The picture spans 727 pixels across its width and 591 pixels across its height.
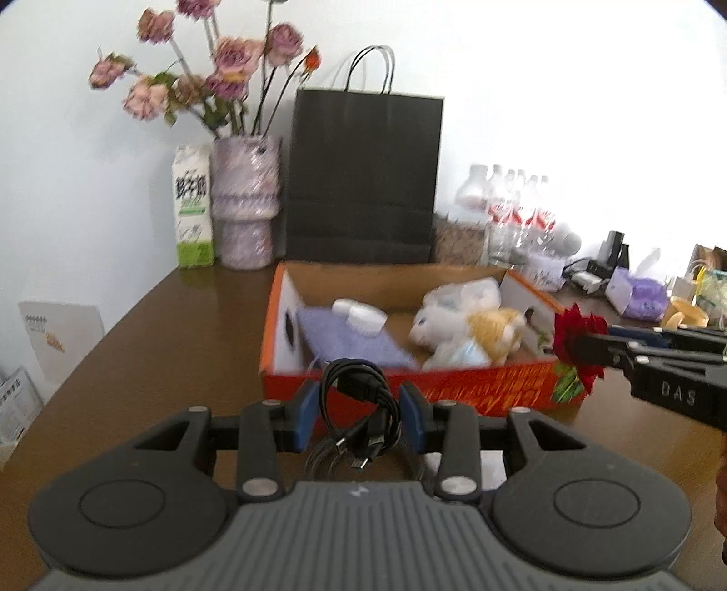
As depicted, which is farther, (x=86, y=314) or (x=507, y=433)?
(x=86, y=314)

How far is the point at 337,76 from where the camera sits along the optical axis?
1.805 ft

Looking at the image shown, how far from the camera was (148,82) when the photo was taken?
1.152 feet

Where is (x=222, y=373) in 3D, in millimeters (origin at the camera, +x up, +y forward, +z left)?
(-72, 331, 145)

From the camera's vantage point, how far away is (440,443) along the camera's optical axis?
0.304 ft

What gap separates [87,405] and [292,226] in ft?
1.420

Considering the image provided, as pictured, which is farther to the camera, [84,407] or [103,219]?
[103,219]

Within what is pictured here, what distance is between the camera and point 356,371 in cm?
16.0

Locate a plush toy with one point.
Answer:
(459, 328)

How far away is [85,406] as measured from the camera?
0.810 ft

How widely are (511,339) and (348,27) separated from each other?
0.631m

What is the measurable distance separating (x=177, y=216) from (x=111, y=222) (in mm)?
277

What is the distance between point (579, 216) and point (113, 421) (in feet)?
3.116

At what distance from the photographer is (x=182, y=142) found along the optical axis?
1.922 ft

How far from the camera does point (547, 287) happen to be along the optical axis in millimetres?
612

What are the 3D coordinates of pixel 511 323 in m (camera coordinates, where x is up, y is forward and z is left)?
(-0.022, 0.363, -0.174)

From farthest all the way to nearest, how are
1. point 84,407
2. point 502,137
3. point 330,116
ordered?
point 502,137 > point 330,116 > point 84,407

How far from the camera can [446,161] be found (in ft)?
2.091

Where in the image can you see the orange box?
(291,291)
